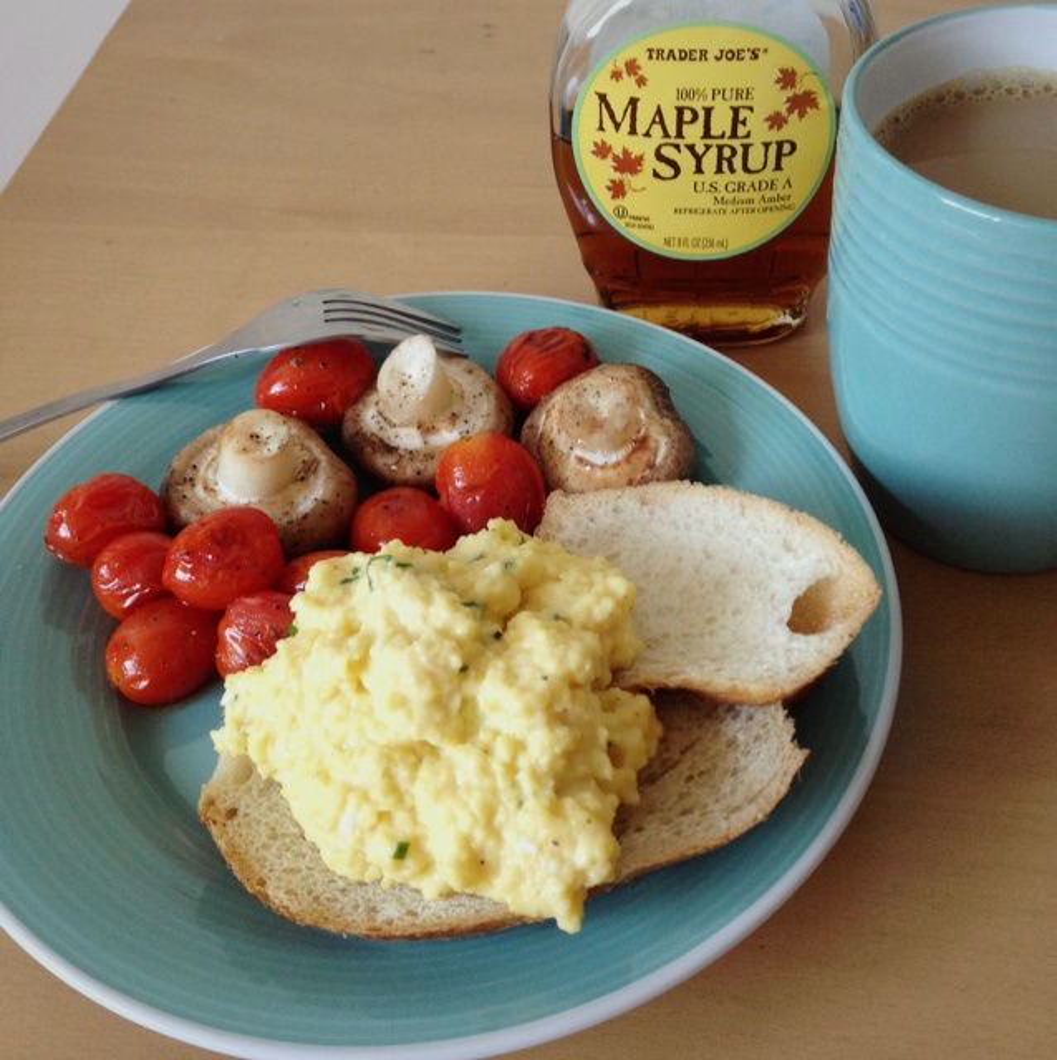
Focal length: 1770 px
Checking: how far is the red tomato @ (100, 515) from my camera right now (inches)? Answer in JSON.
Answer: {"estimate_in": 16.6}
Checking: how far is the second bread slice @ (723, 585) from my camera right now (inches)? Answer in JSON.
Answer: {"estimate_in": 15.7}
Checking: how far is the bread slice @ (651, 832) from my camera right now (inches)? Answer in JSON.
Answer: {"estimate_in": 14.1}
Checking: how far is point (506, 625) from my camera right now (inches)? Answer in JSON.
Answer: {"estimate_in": 14.1}
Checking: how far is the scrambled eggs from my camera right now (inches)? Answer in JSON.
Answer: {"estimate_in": 13.4}
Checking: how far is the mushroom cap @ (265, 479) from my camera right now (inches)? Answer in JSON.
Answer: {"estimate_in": 16.8}
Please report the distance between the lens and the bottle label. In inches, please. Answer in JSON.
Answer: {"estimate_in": 17.4}
